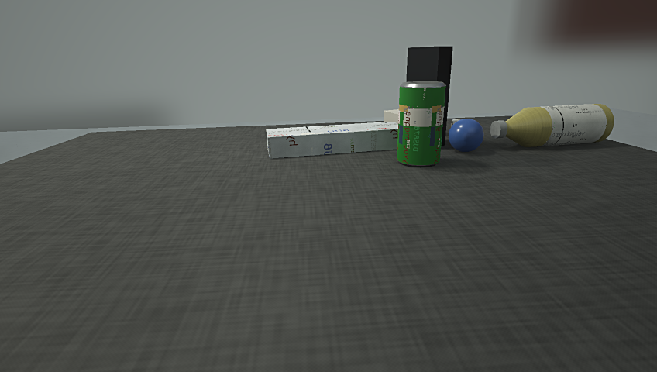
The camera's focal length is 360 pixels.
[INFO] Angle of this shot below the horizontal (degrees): 19
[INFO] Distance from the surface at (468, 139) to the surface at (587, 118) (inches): 8.6
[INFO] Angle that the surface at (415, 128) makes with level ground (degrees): 90
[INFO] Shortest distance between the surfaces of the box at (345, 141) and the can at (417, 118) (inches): 2.2
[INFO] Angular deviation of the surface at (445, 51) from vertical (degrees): 0
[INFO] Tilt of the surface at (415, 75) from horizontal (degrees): 90
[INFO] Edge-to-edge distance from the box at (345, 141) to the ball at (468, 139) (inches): 2.7
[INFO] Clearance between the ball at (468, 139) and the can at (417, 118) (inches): 2.0
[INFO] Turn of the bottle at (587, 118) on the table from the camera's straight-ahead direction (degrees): 81
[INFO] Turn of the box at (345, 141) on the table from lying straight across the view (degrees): 11
